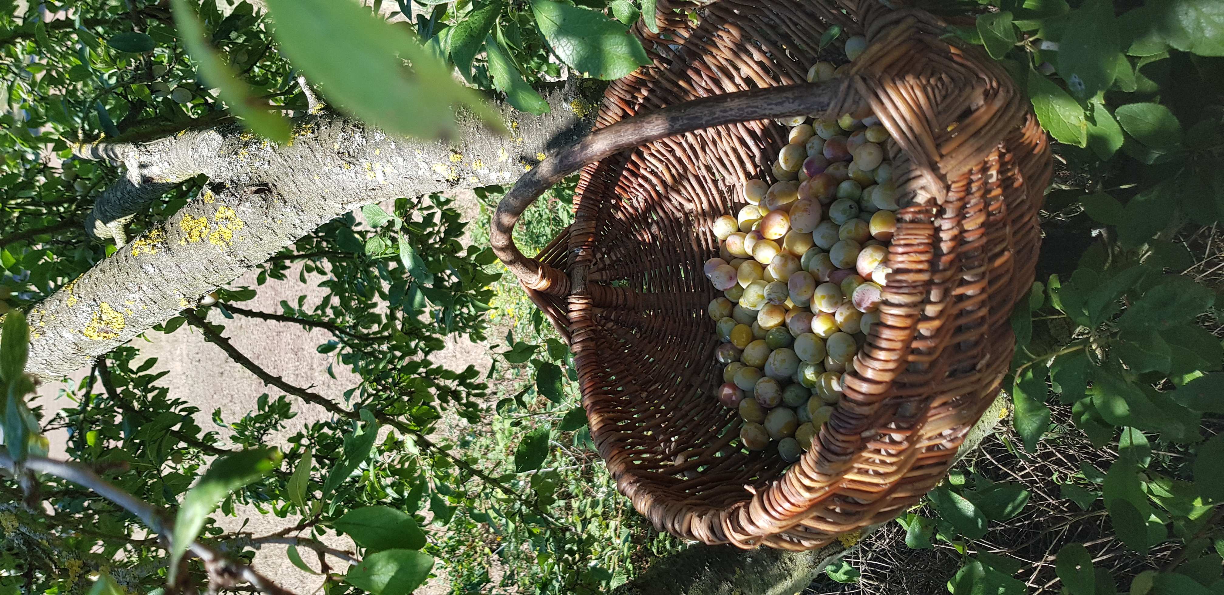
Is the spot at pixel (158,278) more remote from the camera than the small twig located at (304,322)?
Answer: nope
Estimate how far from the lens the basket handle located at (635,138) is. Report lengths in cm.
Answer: 60.5 cm
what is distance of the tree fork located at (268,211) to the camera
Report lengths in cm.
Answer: 79.6 cm
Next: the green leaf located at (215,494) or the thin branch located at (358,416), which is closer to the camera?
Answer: the green leaf
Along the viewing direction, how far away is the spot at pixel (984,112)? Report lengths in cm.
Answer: 56.4 cm
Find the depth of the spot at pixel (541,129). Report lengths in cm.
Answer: 74.4 cm
